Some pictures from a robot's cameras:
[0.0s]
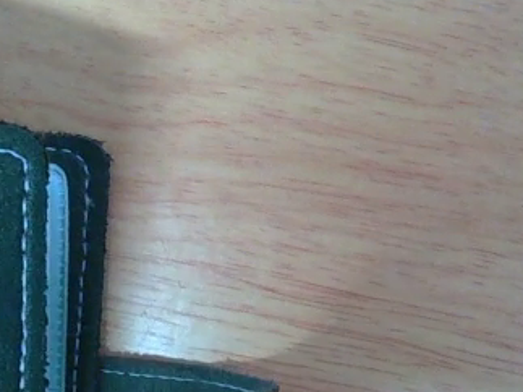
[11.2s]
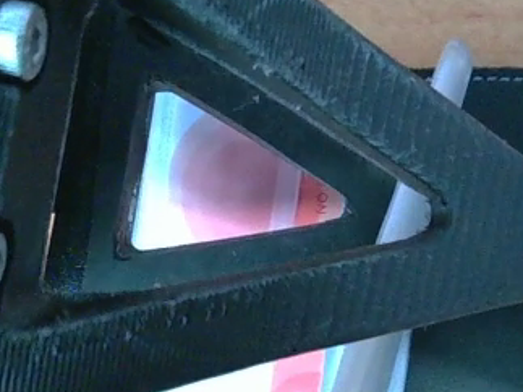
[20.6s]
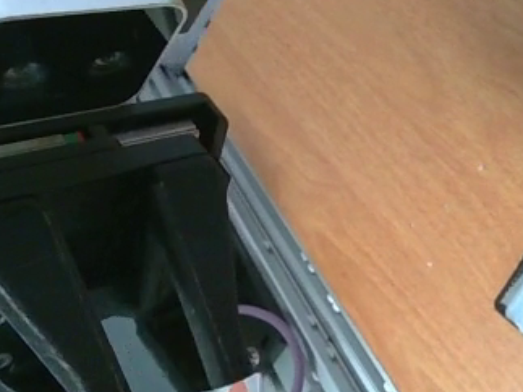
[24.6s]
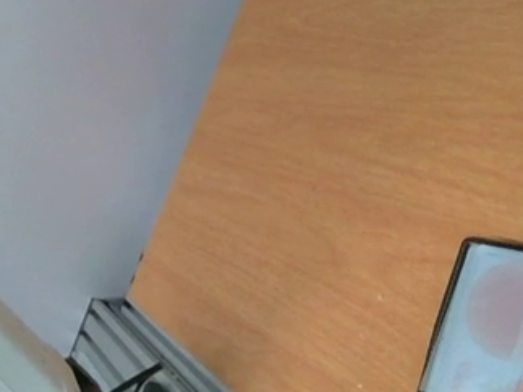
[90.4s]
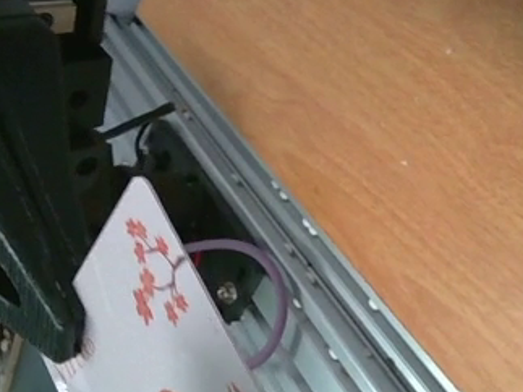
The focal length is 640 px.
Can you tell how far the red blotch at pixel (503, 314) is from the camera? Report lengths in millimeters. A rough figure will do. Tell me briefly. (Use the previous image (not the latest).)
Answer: 340 mm or so.
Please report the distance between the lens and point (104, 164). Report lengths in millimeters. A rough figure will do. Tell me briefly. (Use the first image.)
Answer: Estimated at 114 mm.
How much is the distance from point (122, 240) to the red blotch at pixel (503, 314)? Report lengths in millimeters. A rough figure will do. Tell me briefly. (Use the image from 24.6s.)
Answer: My estimate is 557 mm.
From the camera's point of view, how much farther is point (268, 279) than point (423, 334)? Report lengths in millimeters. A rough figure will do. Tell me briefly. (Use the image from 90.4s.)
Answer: by 101 mm
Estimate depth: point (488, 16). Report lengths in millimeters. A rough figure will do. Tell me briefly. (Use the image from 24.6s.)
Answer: I'd estimate 440 mm.
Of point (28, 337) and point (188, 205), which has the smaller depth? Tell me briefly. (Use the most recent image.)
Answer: Point (28, 337), by the look of it.
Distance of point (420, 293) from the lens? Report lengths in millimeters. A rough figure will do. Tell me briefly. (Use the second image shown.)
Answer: That's 72 mm.
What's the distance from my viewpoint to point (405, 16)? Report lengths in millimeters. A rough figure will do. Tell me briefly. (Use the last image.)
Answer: Close to 358 mm.
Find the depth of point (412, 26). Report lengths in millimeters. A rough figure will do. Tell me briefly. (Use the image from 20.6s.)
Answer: Estimated at 420 mm.
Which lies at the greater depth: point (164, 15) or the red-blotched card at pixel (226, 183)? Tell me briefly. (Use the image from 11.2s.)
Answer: The red-blotched card at pixel (226, 183), I'd say.
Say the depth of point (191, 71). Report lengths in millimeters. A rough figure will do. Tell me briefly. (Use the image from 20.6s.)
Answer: Approximately 658 mm.
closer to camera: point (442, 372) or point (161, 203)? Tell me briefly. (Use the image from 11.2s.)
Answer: It looks like point (442, 372) is nearer.
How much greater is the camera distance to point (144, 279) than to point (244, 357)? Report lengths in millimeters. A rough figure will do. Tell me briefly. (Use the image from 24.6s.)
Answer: 188 mm, approximately.
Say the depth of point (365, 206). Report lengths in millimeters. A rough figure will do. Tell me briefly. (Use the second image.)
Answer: Point (365, 206) sits about 128 mm away.
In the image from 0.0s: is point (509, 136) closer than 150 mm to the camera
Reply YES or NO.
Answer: YES
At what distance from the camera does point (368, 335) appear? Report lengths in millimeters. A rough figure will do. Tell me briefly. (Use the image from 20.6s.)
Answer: I'd say 391 mm.
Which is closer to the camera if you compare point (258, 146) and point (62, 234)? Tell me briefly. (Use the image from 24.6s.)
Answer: That's point (258, 146).
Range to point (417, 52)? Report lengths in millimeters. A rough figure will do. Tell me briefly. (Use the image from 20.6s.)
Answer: Point (417, 52) sits about 411 mm away.
